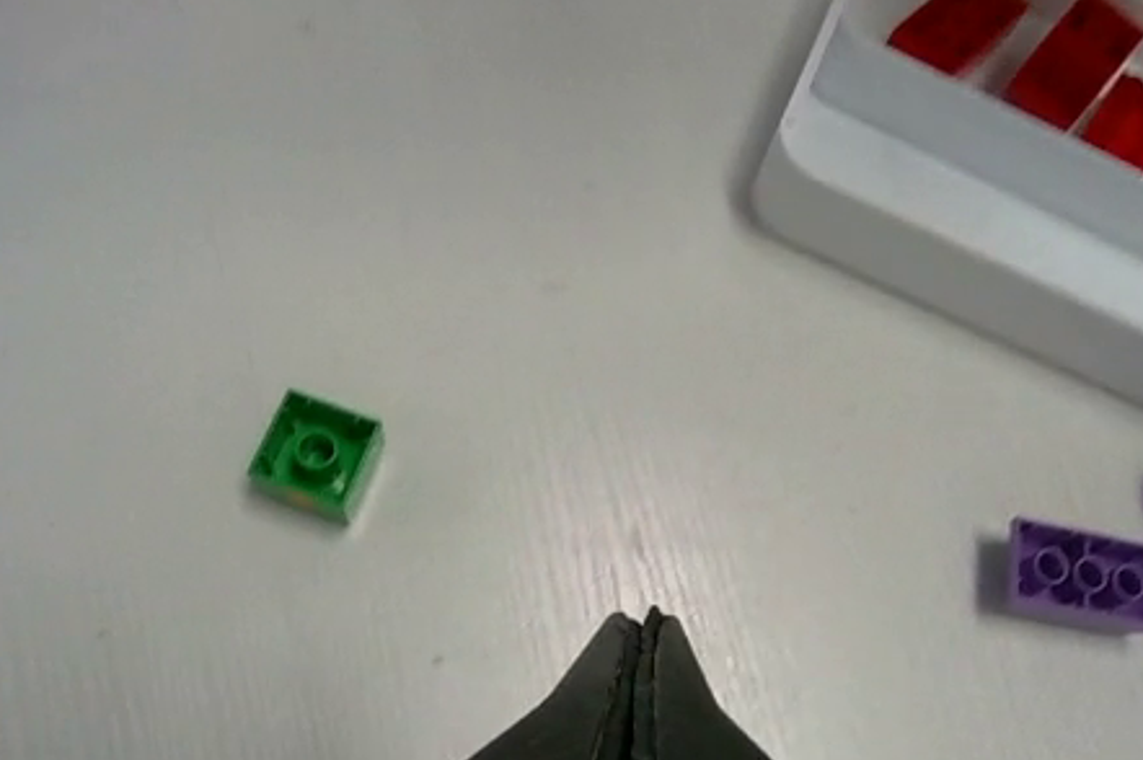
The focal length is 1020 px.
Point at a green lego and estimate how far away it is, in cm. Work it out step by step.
Location: (314, 461)
Opposite edges: (265, 437), (367, 475)
Size in the image = √((367 − 265)² + (475 − 437)²) = 109 px
Physical size ≈ 3.5 cm
Depth = focal length × physical size ÷ size in the image = 1020 × 3.5 ÷ 109 = 32.8 cm
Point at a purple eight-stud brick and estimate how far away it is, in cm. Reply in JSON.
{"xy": [1095, 582], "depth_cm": 37.3}
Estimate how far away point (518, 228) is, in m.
0.384
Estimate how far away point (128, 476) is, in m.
0.328
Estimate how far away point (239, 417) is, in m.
0.341
